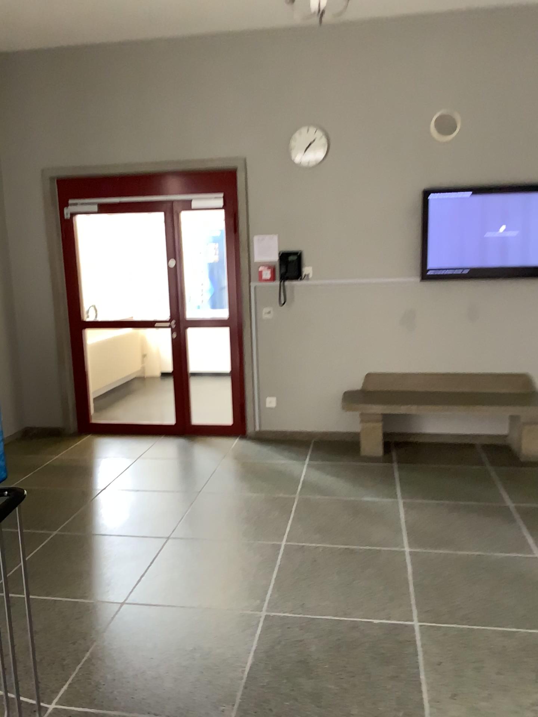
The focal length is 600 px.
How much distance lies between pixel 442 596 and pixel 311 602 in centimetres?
62

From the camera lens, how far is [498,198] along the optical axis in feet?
15.6

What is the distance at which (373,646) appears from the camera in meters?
2.48

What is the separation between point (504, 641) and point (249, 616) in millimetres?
1096

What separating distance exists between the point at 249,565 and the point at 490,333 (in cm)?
297

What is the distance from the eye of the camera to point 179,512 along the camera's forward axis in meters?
3.87

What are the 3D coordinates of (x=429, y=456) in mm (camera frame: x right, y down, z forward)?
(1276, 841, 4734)

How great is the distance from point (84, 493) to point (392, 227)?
320cm

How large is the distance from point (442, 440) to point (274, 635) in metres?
2.81

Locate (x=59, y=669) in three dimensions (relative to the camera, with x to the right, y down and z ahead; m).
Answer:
(-0.84, 1.29, 2.41)

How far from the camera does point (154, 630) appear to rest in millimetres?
2645

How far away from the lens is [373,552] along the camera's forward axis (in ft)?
10.8

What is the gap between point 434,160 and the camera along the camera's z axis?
4.93 m

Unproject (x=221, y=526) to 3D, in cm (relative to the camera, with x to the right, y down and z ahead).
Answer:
(-28, 108, 364)

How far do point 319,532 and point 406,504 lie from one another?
698 mm

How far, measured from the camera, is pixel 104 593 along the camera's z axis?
9.67ft

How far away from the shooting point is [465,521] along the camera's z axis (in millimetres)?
3611

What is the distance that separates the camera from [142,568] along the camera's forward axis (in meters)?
3.17
